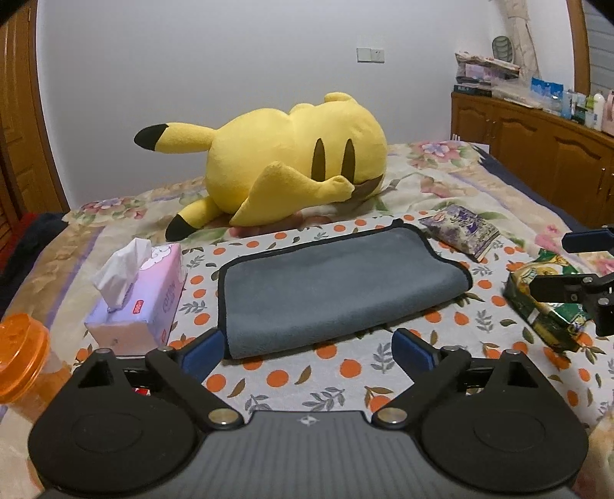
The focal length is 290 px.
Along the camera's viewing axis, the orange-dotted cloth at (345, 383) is 247 millimetres out.
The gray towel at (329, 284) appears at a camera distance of 346 millimetres.
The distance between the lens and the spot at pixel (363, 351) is 275 millimetres.
